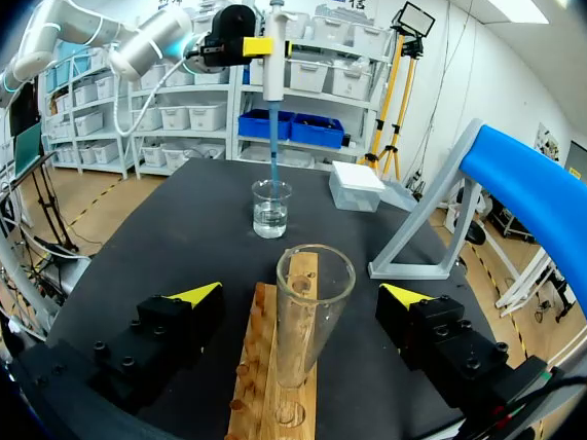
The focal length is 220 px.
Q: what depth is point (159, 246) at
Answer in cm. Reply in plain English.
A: Point (159, 246) is at a depth of 31.7 cm.
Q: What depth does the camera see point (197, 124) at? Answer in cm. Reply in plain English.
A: Relative to the camera, point (197, 124) sits at a depth of 164.7 cm.
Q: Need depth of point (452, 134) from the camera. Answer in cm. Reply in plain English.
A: Relative to the camera, point (452, 134) sits at a depth of 195.3 cm.
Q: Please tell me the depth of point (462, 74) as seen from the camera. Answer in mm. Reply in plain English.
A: From the lens, point (462, 74) is about 1498 mm away.
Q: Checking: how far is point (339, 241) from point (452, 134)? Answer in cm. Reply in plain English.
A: Taking depth into account, point (339, 241) and point (452, 134) are 263.8 cm apart.
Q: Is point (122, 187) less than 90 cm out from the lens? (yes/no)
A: no
